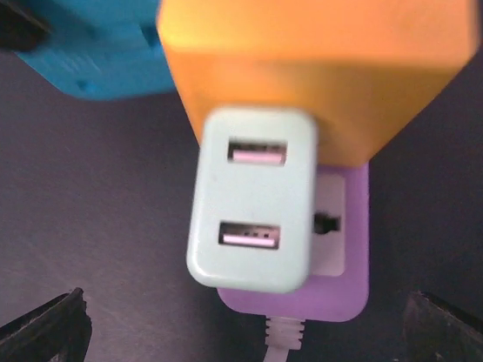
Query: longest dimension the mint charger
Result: 38mm
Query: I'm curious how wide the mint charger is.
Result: 24mm
